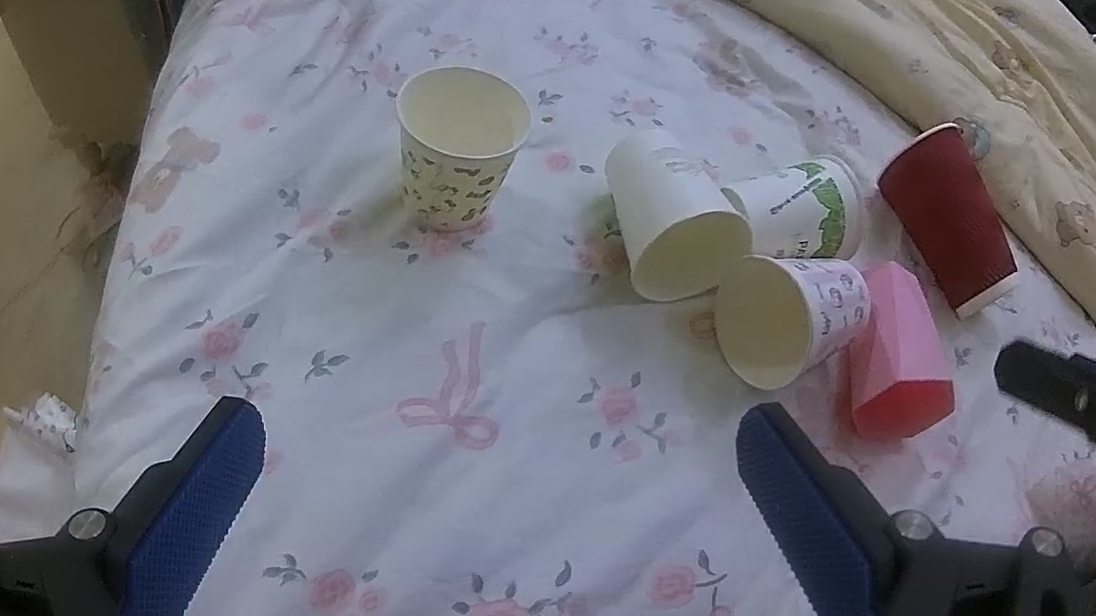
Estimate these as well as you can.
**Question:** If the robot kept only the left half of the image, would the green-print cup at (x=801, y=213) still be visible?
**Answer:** no

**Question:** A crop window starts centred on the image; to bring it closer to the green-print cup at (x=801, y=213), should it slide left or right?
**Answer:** right

